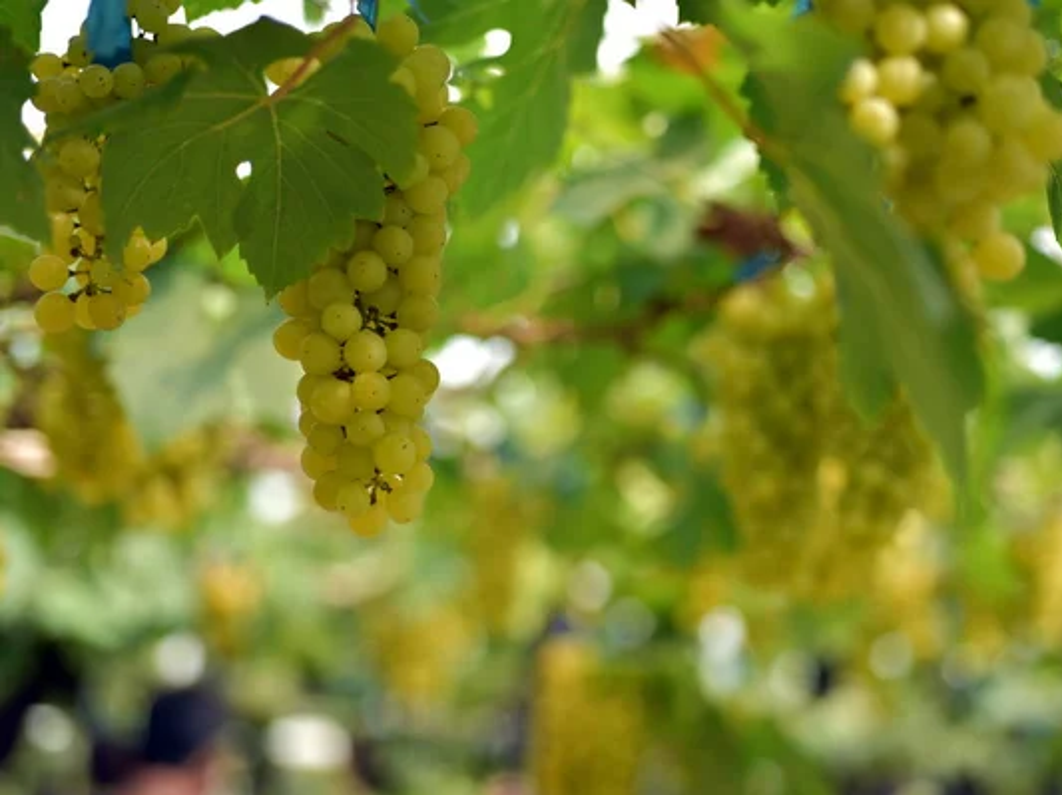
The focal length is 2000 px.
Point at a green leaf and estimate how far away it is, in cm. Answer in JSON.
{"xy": [275, 144], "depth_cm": 78.2}
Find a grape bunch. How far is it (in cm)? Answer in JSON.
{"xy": [381, 315], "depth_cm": 75.9}
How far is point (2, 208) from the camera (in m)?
0.714
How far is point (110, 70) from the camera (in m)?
0.756
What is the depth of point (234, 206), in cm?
80.0
